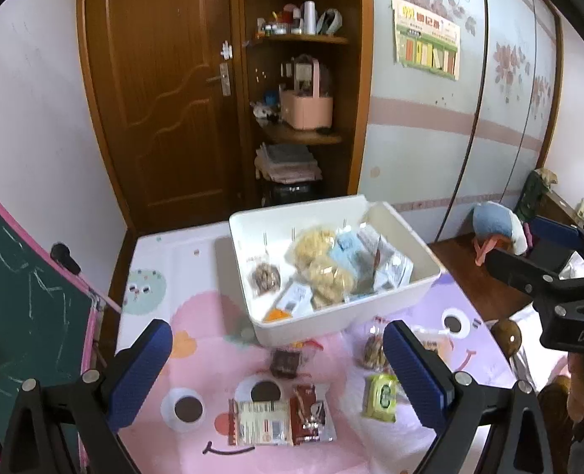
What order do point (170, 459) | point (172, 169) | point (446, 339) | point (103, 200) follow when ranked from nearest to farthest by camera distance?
point (170, 459) < point (446, 339) < point (103, 200) < point (172, 169)

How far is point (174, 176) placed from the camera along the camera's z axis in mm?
1455

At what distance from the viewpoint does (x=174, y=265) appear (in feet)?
1.594

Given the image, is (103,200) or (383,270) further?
(103,200)

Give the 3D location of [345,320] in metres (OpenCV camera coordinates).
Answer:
(0.080, 0.121, 0.359)

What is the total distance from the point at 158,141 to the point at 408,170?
4.478ft

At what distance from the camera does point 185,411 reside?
0.894 ft

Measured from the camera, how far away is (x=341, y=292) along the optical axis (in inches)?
15.43

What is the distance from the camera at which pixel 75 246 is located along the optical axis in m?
0.848

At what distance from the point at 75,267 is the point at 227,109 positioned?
1159 mm

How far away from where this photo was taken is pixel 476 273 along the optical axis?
4.605 ft

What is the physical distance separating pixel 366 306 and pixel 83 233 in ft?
4.110

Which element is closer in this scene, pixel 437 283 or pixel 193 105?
pixel 437 283

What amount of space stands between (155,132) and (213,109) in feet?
1.192

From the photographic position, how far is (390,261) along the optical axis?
397 millimetres

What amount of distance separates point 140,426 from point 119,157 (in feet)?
4.946

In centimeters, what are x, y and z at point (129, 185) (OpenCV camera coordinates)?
(-102.7, -34.2, 137.8)

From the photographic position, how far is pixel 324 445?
247 millimetres

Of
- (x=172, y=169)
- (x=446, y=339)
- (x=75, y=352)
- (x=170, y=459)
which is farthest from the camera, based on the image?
(x=172, y=169)

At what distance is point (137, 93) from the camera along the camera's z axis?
1.062 meters

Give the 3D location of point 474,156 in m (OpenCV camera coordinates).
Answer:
(1.085, -0.489, 1.185)

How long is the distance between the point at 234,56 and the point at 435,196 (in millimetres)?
1346
